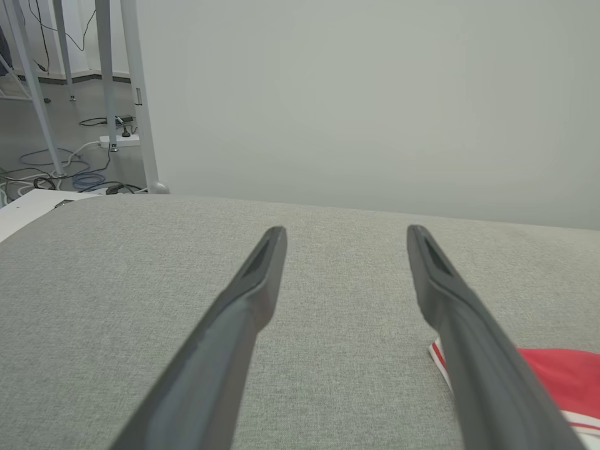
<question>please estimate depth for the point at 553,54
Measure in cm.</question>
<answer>About 51.7 cm.</answer>
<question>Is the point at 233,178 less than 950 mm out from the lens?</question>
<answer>Yes.</answer>
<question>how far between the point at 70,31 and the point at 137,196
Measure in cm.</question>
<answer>Just about 274.0 cm.</answer>
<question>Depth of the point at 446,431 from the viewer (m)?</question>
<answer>Around 0.214 m.</answer>
